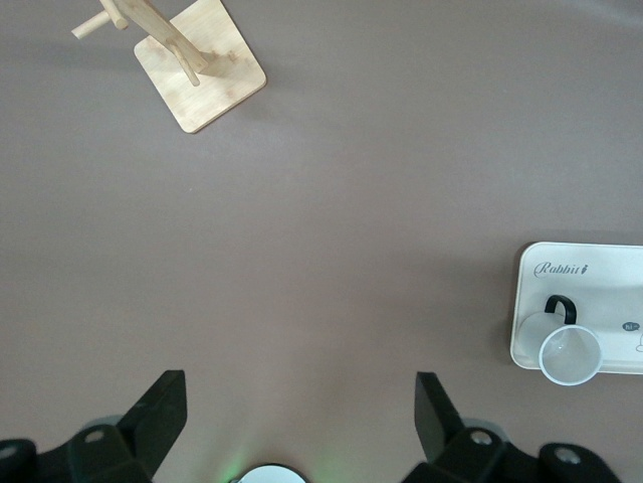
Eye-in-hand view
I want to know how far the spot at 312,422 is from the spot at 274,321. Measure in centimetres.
About 20.0 cm
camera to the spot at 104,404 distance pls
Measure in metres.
About 0.713 m
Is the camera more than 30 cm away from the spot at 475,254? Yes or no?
Yes
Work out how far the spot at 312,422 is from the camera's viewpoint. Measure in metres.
About 0.702 m
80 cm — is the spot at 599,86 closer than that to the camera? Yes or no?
Yes
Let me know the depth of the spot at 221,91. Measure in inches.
About 24.6 in
